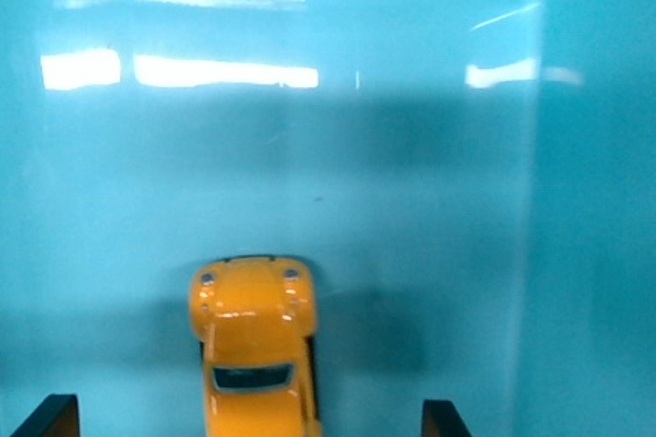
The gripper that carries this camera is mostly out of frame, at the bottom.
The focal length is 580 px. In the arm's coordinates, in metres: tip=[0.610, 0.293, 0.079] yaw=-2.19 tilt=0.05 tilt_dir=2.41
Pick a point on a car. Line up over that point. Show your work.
Car: at (258, 395)
Going straight down, the gripper lands at: (261, 364)
Gap right in the image ≈ 0.000 m
Gap up in the image ≈ -0.010 m
Image right, in the arm's axes = (cos(yaw), sin(yaw)) = (cos(-2.19), sin(-2.19)) = (-0.580, -0.814)
Image up, in the arm's axes = (-sin(yaw), cos(yaw)) = (0.814, -0.580)
Move = gap right × image right + gap up × image up = 0.000 × (-0.580, -0.814) + (-0.010) × (0.814, -0.580) = (-0.008, 0.006) m
Goal = tip + move = (0.610, 0.293) + (-0.008, 0.006) = (0.602, 0.299) m
Distance to move = √((-0.008)² + 0.006²) = 0.010 m
Lined up already (within 0.02 m)? 0.010 < 0.02, so yes
